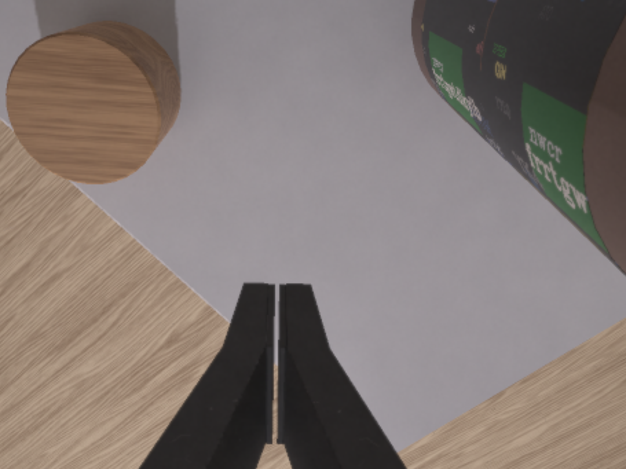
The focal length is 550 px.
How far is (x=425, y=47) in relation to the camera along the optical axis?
144 mm

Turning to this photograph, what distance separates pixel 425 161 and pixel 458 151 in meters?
0.011

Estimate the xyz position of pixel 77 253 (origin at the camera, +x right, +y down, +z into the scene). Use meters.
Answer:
(-0.406, 0.034, 0.926)

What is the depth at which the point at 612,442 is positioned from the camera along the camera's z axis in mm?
1142

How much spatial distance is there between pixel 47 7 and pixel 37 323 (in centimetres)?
96.9

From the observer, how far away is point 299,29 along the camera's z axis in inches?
6.26

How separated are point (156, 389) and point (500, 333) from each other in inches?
38.18

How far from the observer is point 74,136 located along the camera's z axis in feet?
0.469

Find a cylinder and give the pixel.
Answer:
(92, 101)

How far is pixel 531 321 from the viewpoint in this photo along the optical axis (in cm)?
20.9

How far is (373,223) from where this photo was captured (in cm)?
18.9

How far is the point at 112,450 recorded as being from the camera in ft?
3.733

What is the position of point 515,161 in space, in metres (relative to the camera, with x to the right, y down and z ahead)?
(0.036, -0.013, 0.099)

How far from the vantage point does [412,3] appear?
6.17 inches
